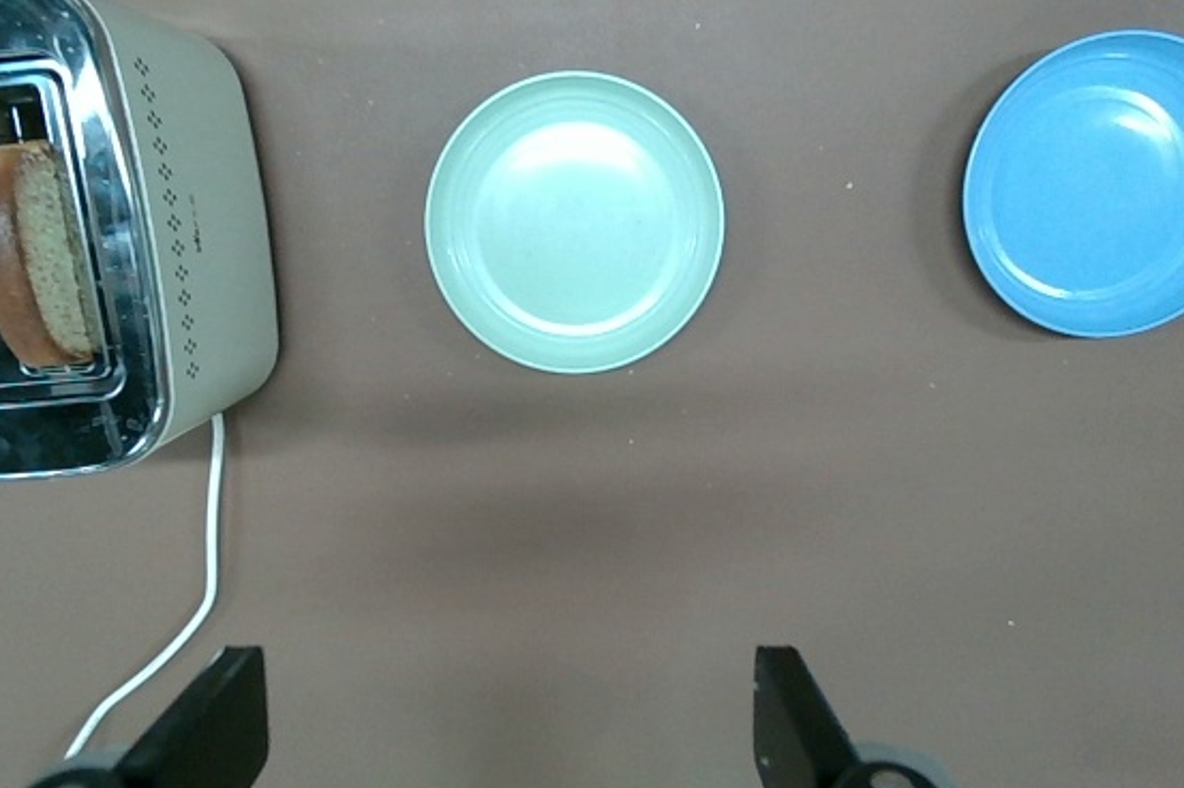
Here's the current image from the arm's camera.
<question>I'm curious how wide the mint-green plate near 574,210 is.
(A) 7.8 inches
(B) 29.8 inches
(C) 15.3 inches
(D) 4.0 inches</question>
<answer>(A) 7.8 inches</answer>
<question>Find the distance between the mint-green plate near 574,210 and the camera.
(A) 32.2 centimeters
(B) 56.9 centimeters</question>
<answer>(B) 56.9 centimeters</answer>
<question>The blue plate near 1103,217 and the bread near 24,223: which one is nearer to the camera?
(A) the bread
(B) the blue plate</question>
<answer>(A) the bread</answer>
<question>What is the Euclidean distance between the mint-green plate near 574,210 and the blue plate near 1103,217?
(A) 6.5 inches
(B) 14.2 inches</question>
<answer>(B) 14.2 inches</answer>
